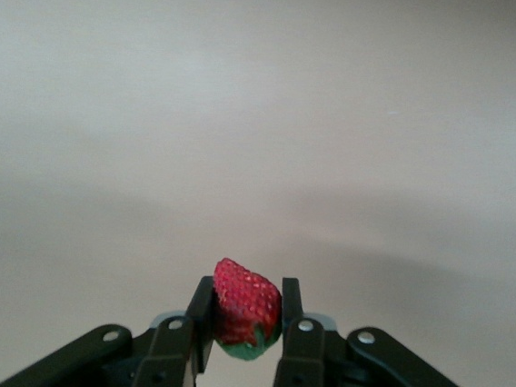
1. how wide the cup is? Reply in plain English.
I'd need a view that shows the cup, and this one doesn't.
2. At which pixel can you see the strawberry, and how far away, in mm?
(246,313), 127 mm
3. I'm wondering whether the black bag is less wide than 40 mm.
There isn't a black bag in this view.
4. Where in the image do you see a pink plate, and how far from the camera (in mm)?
I'd need a view that shows the pink plate, and this one doesn't.
